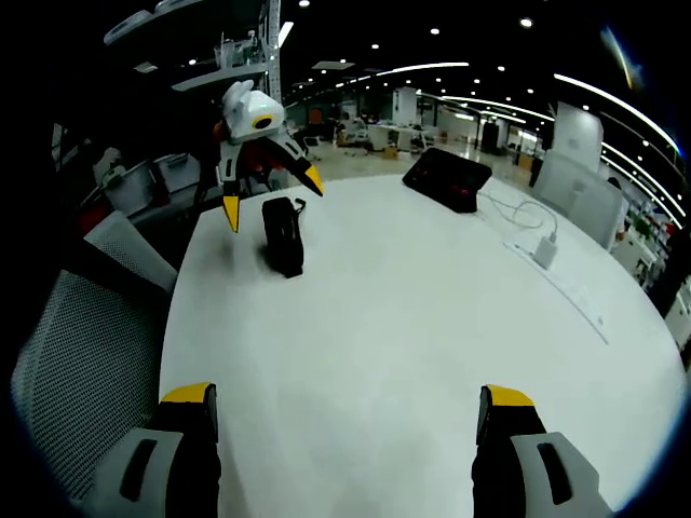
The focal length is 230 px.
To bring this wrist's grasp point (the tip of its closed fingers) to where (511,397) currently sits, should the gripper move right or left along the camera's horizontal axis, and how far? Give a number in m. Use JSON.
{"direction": "right", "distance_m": 0.070}

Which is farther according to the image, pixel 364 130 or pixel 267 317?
pixel 364 130

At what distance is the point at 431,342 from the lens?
0.697ft

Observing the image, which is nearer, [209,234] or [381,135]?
[209,234]

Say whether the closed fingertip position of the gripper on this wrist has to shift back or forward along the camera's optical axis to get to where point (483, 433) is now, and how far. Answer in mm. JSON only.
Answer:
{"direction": "back", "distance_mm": 61}

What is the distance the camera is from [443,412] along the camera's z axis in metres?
0.16

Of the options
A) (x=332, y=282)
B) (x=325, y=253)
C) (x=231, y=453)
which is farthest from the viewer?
(x=325, y=253)

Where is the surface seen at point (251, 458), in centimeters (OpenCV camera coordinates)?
(-7.6, 14.5, 12.6)

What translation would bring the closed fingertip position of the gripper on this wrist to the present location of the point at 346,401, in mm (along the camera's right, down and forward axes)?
(-5, 44, 44)

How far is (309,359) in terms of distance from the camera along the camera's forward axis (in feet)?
0.66

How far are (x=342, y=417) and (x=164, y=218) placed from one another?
1.20 metres

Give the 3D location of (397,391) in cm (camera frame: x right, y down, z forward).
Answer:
(4.4, 10.0, 17.6)

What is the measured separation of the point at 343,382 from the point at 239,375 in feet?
0.33

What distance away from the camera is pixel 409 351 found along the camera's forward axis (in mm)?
207

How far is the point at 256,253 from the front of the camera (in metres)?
0.34

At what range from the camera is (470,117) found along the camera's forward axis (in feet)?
12.98

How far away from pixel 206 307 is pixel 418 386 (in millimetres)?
263

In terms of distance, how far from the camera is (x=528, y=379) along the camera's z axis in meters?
0.16

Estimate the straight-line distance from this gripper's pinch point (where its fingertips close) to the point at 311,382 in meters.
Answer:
0.08

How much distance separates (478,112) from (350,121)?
3.20 m

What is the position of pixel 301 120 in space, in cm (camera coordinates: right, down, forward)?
(-104.2, -356.9, 432.0)

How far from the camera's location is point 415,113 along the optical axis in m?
4.22

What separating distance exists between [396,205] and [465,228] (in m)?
0.15

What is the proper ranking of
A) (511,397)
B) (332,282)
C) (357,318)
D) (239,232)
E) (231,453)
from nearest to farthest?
1. (511,397)
2. (231,453)
3. (357,318)
4. (332,282)
5. (239,232)

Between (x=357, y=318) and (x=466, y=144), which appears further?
(x=466, y=144)

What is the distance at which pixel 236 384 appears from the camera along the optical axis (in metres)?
0.18

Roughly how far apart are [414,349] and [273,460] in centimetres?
16.3
